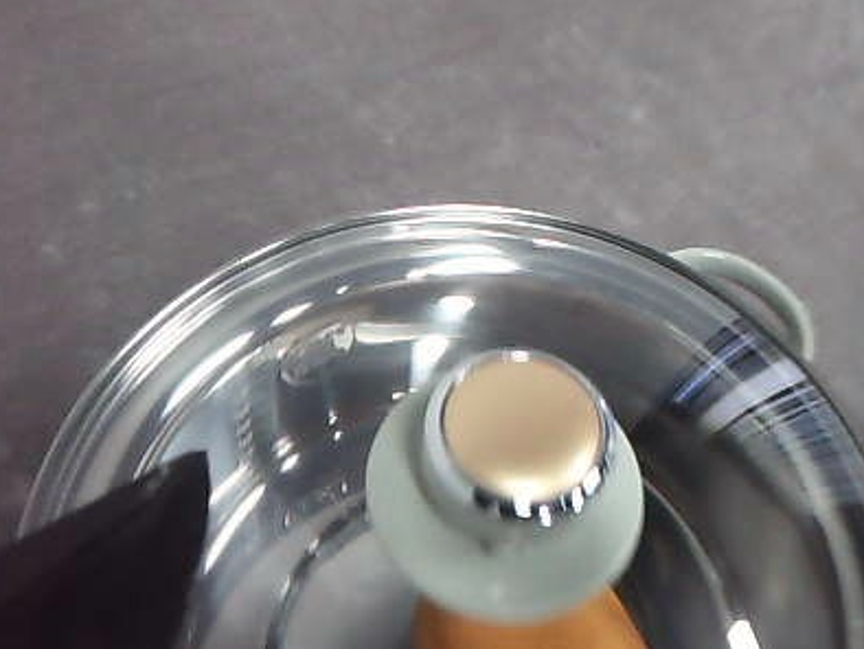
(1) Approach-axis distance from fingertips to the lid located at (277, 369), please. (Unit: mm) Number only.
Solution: 178
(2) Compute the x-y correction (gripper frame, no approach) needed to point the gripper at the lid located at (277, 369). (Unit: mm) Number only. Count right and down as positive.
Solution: (-88, 70)
